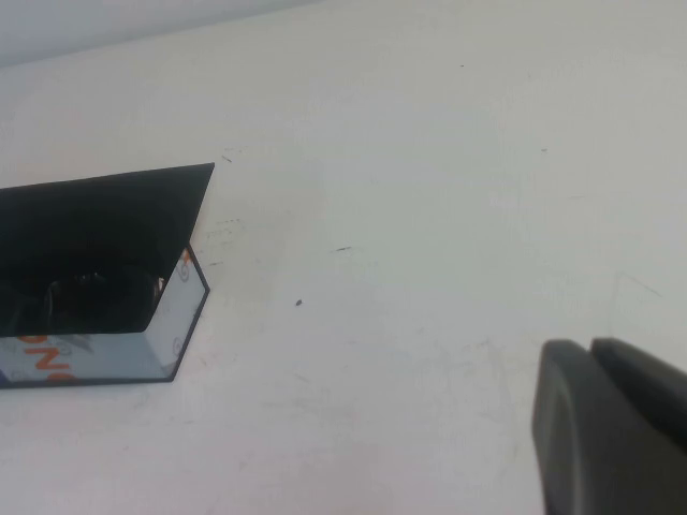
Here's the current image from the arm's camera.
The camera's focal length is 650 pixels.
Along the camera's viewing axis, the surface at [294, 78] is 60.1 cm out.
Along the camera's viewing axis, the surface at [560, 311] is 30.9 cm out.
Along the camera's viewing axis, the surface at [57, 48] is 76.4 cm out.
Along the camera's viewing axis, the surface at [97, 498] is 28.9 cm out.
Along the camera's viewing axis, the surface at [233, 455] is 28.9 cm out.
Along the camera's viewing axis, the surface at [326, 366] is 31.6 cm out.
